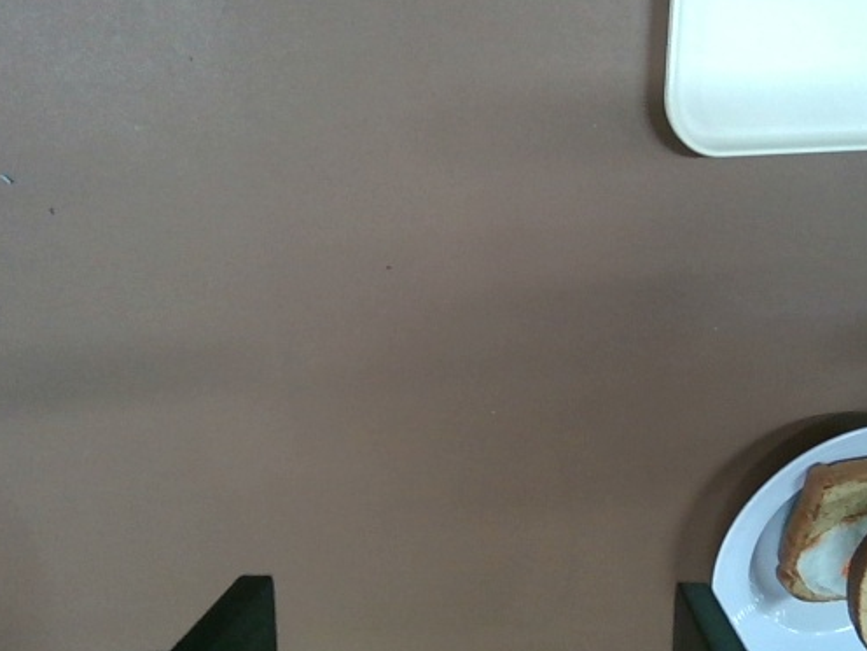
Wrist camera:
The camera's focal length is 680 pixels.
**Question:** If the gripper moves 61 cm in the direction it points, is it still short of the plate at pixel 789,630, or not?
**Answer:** No.

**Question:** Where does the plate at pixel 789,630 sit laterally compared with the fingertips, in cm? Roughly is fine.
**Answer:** Relative to the jaws, the side-to-side position of the plate at pixel 789,630 is 22 cm to the right.

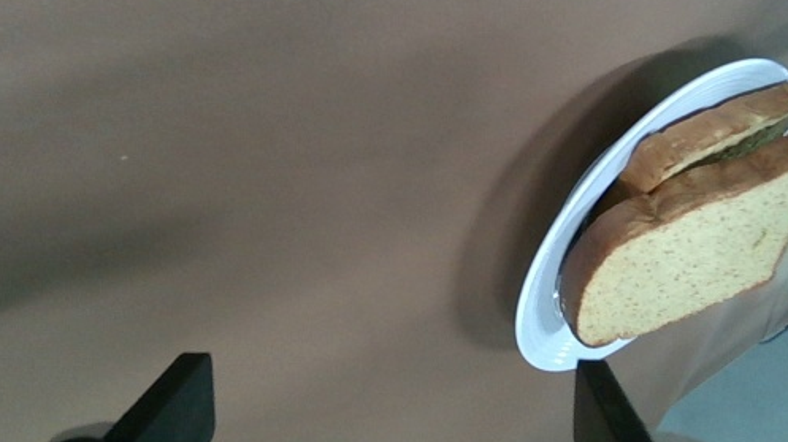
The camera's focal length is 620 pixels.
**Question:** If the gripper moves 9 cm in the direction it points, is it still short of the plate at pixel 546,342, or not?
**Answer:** Yes.

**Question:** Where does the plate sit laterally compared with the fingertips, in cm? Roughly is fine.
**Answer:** Relative to the jaws, the side-to-side position of the plate is 8 cm to the right.

